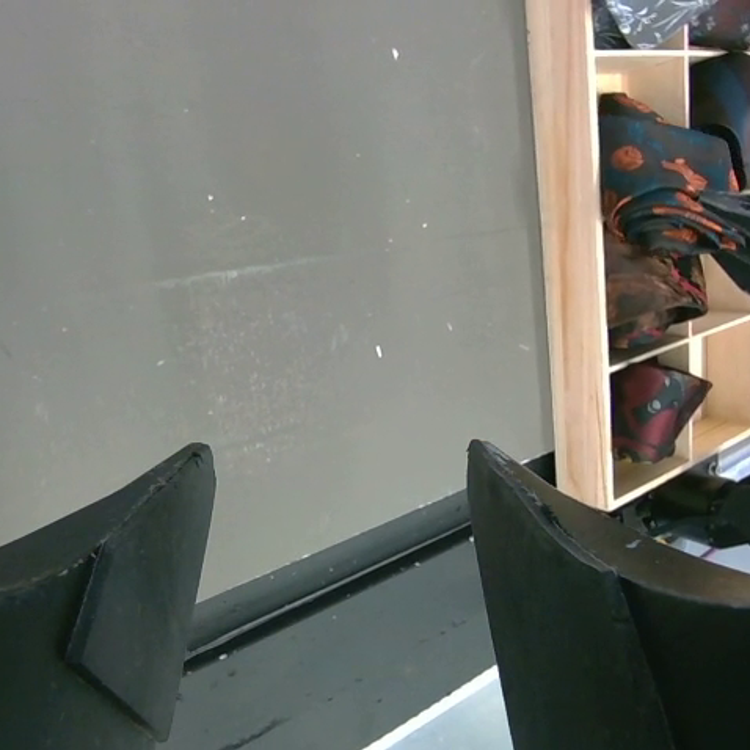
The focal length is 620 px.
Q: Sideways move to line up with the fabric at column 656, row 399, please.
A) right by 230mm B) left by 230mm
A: A)
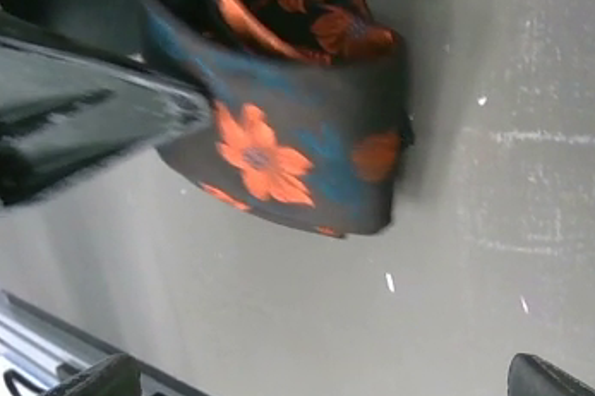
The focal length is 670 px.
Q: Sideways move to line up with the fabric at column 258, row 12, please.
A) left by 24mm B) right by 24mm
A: A)
